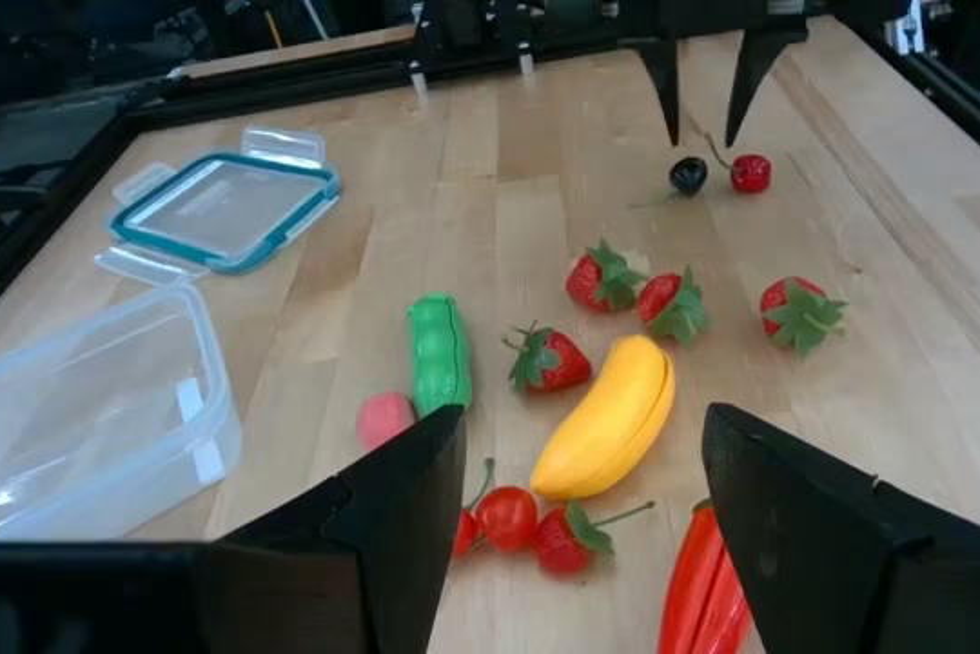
Input: Should the gripper go up or down in the onboard camera view so it's aimed squarely at the yellow banana?
Output: down
Input: For alignment with the yellow banana, what lateral step should the arm take?
Output: right by 1.8 centimetres
Input: How close are the fingertips to the red chili pepper at x=705, y=609, distance-wise?
Output: approx. 12.2 centimetres
Input: Measure the sideways offset of the strawberry at x=803, y=315 from the jaws.
Output: right by 11.7 centimetres
Input: Along the approach axis only, how far from the fingertips to the strawberry at x=803, y=315?
Output: approx. 17.0 centimetres
Input: Right or left: which way to slide the gripper toward the green pea pod?
Output: left
Input: Is the gripper going to be short of the yellow banana even after moving 8.6 centimetres in the direction it points?
Output: yes
